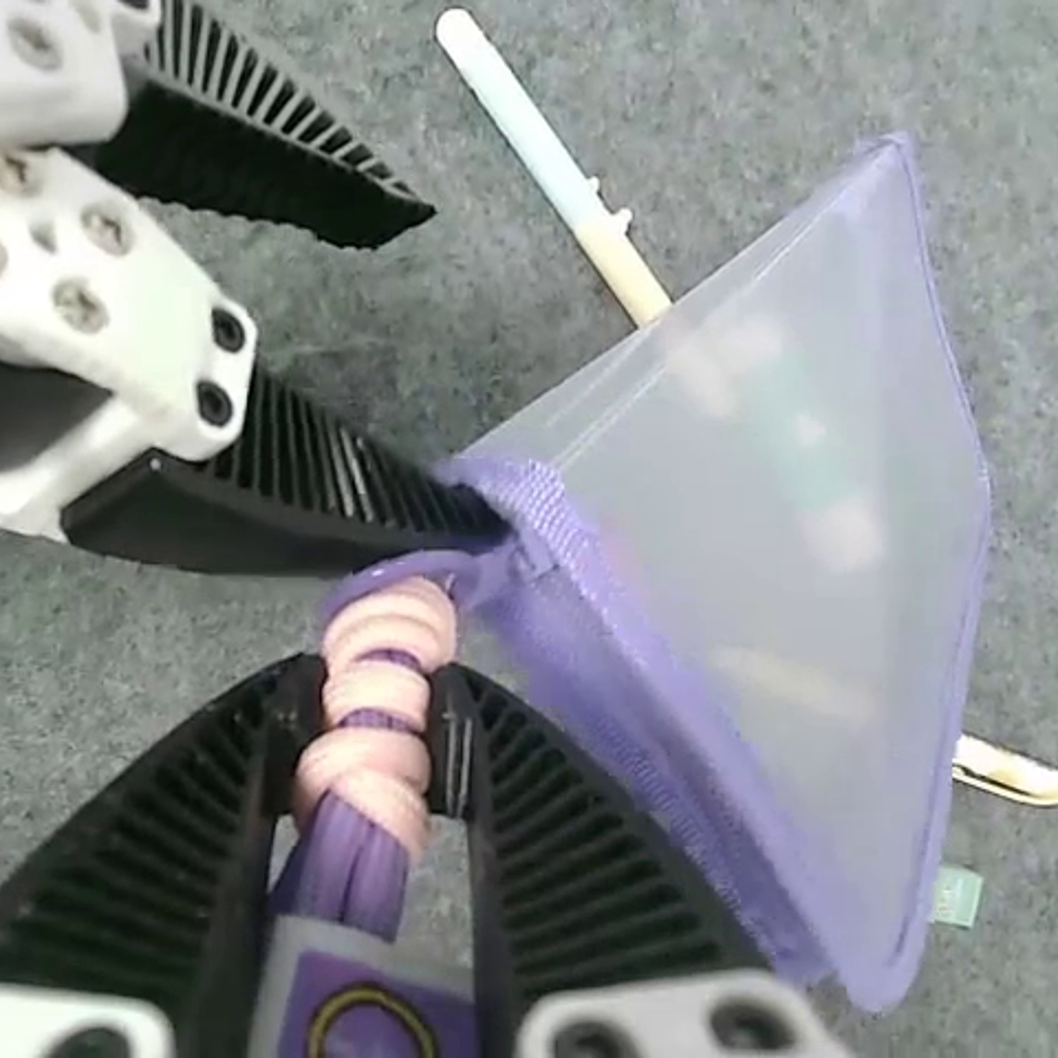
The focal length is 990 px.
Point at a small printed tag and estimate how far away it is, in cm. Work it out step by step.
Location: (959, 887)
Endpoints: (952, 925), (961, 869)
Apparent span = √((961 - 952)² + (925 - 869)²) = 57 px
True span ≈ 1.7 cm
Distance from the camera = focal length × true span / apparent span = 990 × 1.7 / 57 = 29.5 cm
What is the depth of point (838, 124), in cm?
32.2
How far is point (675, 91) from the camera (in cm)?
31.0
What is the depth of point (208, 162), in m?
0.147
